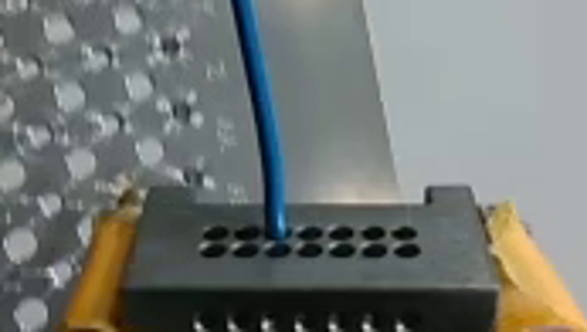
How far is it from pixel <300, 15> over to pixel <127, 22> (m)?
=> About 0.052 meters, straight-line.
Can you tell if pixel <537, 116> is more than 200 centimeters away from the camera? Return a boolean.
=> false
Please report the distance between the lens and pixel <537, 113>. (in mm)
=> Pixel <537, 113> sits about 1017 millimeters away.
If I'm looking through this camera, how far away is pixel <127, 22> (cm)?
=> 29.7 centimeters.
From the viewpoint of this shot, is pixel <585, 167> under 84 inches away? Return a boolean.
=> true
